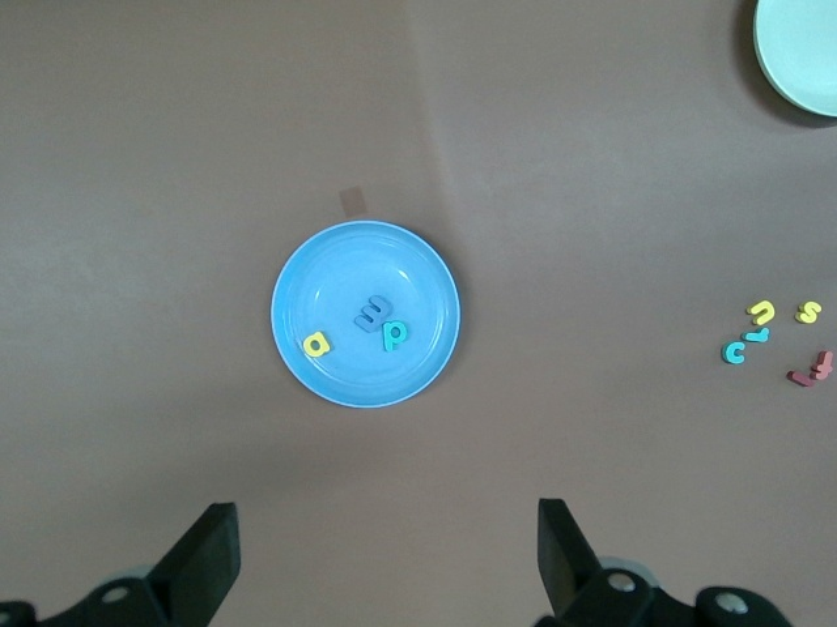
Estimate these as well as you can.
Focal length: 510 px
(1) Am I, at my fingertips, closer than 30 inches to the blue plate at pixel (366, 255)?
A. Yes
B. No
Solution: A
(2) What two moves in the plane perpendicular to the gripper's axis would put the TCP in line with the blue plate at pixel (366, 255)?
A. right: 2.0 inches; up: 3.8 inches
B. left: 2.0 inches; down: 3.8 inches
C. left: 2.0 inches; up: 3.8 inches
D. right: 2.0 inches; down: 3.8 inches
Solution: C
